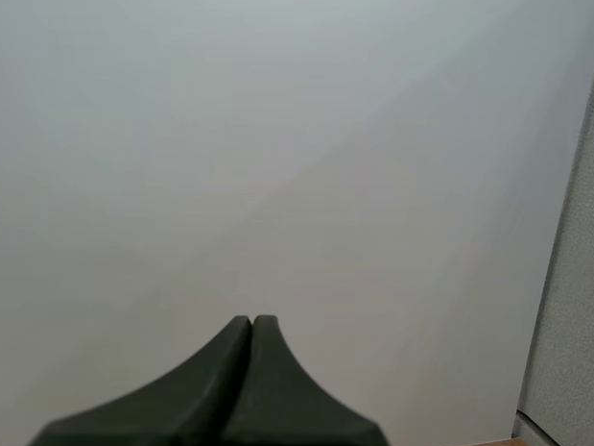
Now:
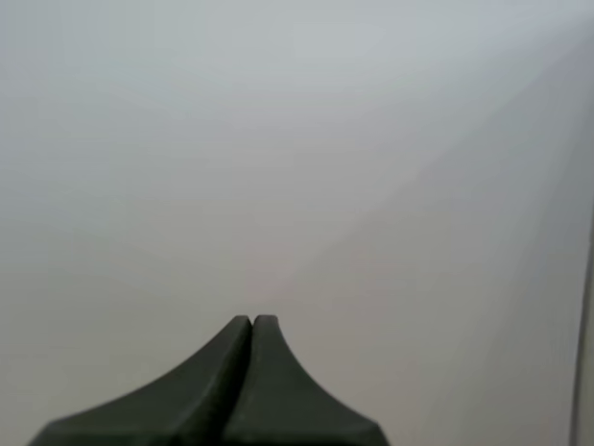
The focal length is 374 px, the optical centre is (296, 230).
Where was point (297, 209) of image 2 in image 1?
[283, 142]
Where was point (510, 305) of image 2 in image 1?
[505, 253]
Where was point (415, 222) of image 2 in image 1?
[413, 161]
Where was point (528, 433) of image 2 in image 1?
[509, 379]
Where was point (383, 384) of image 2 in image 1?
[369, 332]
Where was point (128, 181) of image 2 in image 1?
[84, 103]
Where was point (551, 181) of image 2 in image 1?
[562, 119]
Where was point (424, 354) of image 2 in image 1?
[413, 302]
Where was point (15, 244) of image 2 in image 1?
out of view
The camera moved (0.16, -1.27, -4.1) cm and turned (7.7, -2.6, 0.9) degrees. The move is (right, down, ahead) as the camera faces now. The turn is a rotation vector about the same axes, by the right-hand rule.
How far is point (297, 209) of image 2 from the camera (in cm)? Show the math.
In image 1: (283, 142)
Lens distortion: small
Corrected for the turn = (283, 142) rotated by (-7.7, 2.6, -0.9) degrees = (299, 194)
Parallax in y = 194 - 209 = -15 px
Pixels from centre = 194 - 230 = -36 px
Depth = (focal length * move down - pixels from centre * move ahead) / parallax = (374 * (-1.27) - (-36) * (-4.1)) / (-15) = (-474.98 - 147.6) / (-15) = -622.58 / (-15) = 41.5 cm
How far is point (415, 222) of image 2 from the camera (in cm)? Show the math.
In image 1: (413, 161)
Lens distortion: small
Corrected for the turn = (413, 161) rotated by (-7.7, 2.6, -0.9) degrees = (429, 209)
Parallax in x = 429 - 415 = 14 px
Pixels from centre = 429 - 296 = 133 px
Depth = (focal length * move right - pixels from centre * move ahead) / parallax = (374 * 0.16 - 133 * (-4.1)) / 14 = (59.84 - (-545.3)) / 14 = 605.14 / 14 = 43.2 cm
